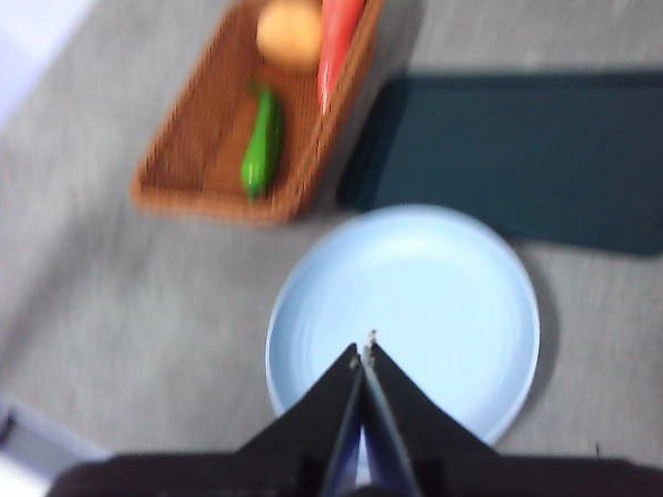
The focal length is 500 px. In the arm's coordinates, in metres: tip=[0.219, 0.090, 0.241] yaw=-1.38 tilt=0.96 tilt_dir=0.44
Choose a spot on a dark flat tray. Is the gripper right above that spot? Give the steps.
Dark flat tray: pixel (534, 160)
Going straight down, the gripper lands at: (488, 495)
Gap right in the picture ≈ 0.065 m
Gap up in the picture ≈ 0.233 m
Picture right, in the arm's axes = (cos(yaw), sin(yaw)) = (cos(-1.38), sin(-1.38)) = (0.190, -0.982)
Picture up, in the arm's axes = (-sin(yaw), cos(yaw)) = (0.982, 0.190)
Move = gap right · picture right + gap up · picture up = 0.065 · (0.190, -0.982) + 0.233 · (0.982, 0.190) = (0.241, -0.020) m
New position = tip + move = (0.219, 0.090) + (0.241, -0.020) = (0.460, 0.070) m
Length of the move = √(0.241² + (-0.020)²) = 0.242 m
Lined up (within 0.02 m)? 0.242 ≥ 0.02, so no
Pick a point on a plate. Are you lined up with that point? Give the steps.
Plate: pixel (402, 316)
Going straight down, the gripper lands at: (488, 495)
Gap right in the picture ≈ -0.048 m
Gap up in the picture ≈ 0.123 m
Picture right, in the arm's axes = (cos(yaw), sin(yaw)) = (cos(-1.38), sin(-1.38)) = (0.190, -0.982)
Picture up, in the arm's axes = (-sin(yaw), cos(yaw)) = (0.982, 0.190)
Move = gap right · picture right + gap up · picture up = -0.048 · (0.190, -0.982) + 0.123 · (0.982, 0.190) = (0.112, 0.071) m
New position = tip + move = (0.219, 0.090) + (0.112, 0.071) = (0.331, 0.161) m
Length of the move = √(0.112² + 0.071²) = 0.133 m
Lined up (within 0.02 m)? 0.133 ≥ 0.02, so no
